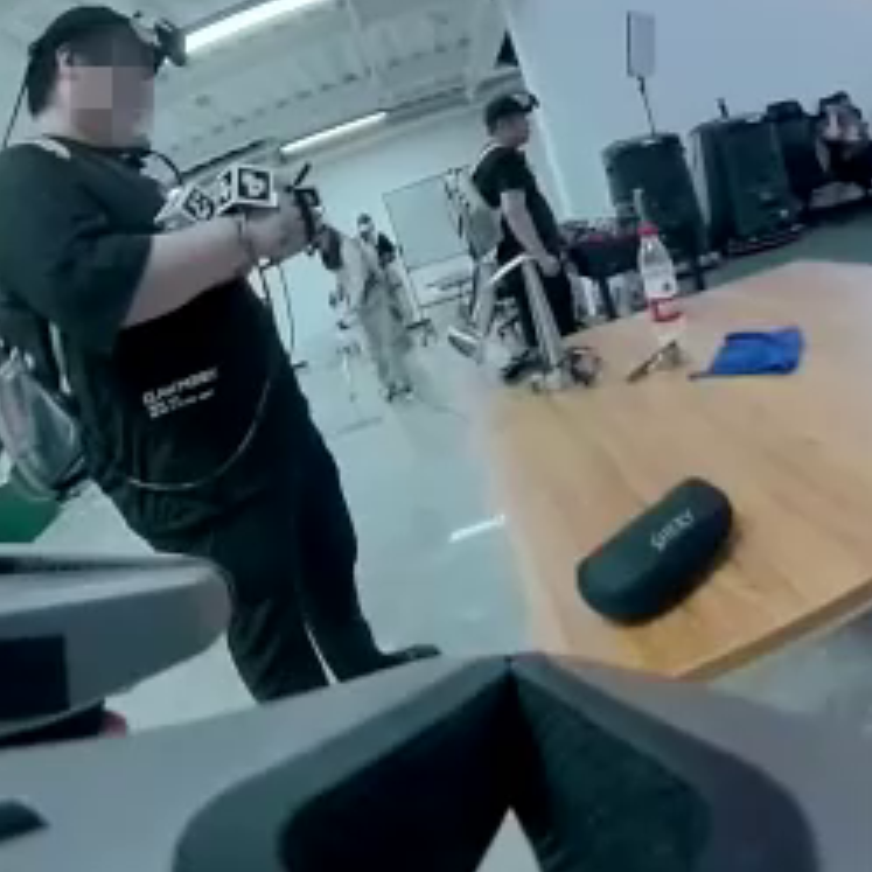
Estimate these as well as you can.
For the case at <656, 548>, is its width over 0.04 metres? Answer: Yes
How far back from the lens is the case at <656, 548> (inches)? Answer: Approximately 16.0 inches
